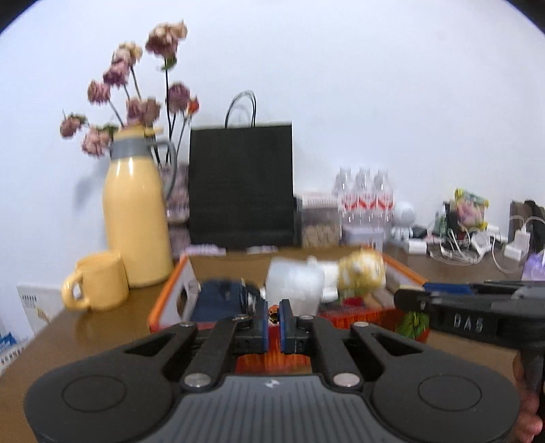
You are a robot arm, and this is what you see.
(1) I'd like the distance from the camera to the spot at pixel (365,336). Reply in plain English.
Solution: Looking through the camera, the spot at pixel (365,336) is about 8.3 cm away.
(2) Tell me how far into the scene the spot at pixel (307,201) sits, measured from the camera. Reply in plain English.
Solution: Measured from the camera, the spot at pixel (307,201) is 54.9 cm away.
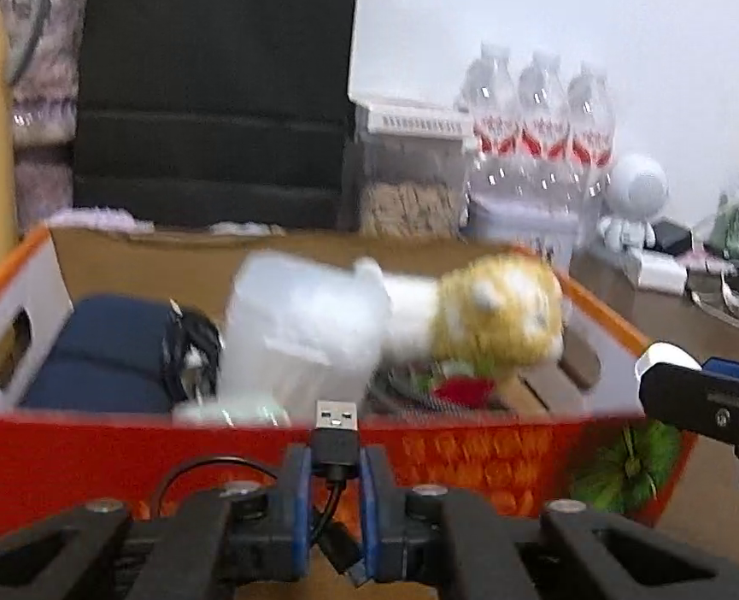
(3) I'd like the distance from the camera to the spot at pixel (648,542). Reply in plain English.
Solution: Looking through the camera, the spot at pixel (648,542) is about 8.3 cm away.
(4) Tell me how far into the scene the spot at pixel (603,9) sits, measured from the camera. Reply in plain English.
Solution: Measured from the camera, the spot at pixel (603,9) is 65.9 cm away.
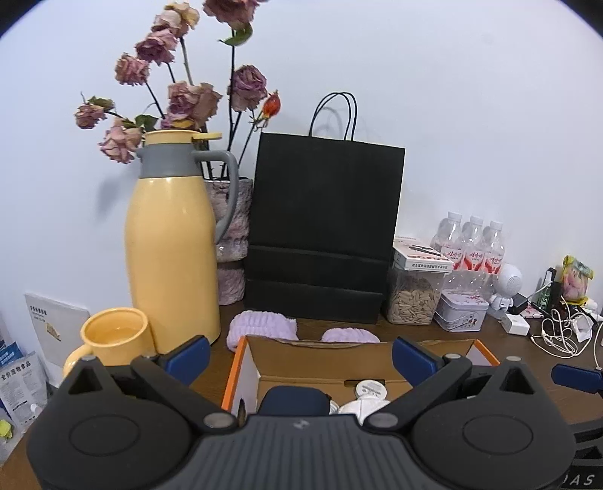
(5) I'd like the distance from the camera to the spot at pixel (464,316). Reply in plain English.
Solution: Looking through the camera, the spot at pixel (464,316) is about 48.4 cm away.
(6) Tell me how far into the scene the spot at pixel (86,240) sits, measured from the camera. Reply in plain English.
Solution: Measured from the camera, the spot at pixel (86,240) is 60.4 cm away.
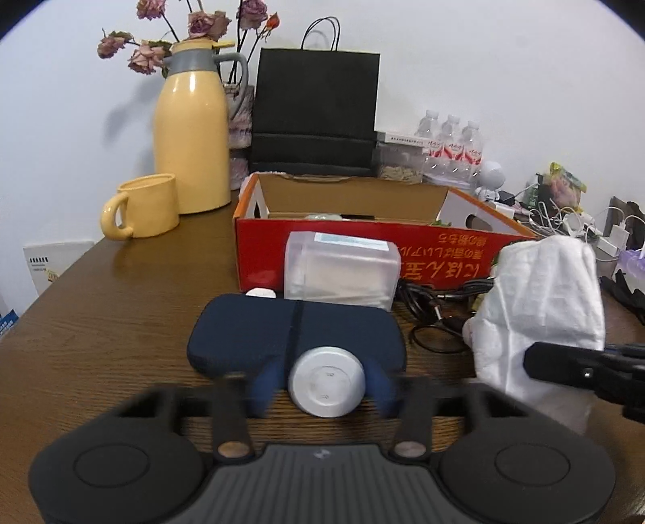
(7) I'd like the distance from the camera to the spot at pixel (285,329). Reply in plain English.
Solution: Looking through the camera, the spot at pixel (285,329) is about 18.2 cm away.
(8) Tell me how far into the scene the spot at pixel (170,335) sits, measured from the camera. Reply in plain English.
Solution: Measured from the camera, the spot at pixel (170,335) is 21.1 cm away.
